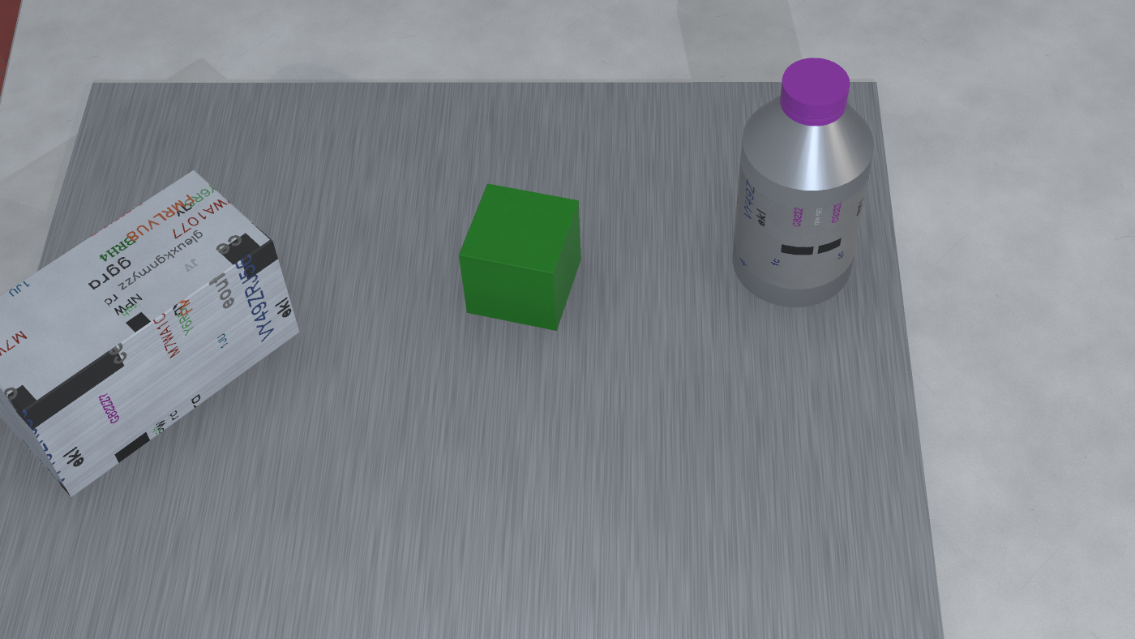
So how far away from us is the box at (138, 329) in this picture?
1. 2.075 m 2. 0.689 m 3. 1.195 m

2.

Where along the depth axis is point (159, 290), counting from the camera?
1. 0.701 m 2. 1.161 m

1.

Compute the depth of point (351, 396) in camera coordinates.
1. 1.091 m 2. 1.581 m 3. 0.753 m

3.

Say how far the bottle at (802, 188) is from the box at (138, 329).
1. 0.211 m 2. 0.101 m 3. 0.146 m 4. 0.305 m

4.

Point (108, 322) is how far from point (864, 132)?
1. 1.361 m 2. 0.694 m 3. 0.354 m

3.

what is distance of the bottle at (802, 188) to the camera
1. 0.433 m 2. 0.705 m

2.

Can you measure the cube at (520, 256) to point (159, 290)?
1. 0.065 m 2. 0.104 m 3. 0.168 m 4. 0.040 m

3.

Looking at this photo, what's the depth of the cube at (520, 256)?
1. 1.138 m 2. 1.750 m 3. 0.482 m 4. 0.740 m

4.

